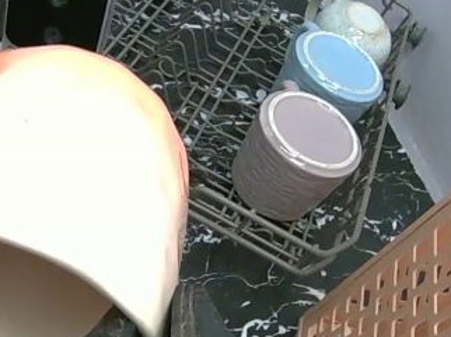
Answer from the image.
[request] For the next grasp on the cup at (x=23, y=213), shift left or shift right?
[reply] left
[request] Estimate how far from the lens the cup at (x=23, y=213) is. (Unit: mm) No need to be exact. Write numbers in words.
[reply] one hundred twelve millimetres
